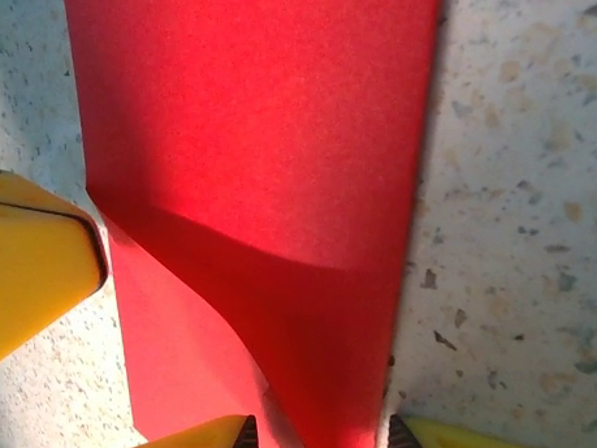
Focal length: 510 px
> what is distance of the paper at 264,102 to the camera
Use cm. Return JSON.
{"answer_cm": 9.1}
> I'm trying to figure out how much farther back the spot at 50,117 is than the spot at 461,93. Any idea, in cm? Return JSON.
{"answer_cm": 8.8}
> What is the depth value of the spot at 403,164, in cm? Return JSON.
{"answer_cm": 7.5}
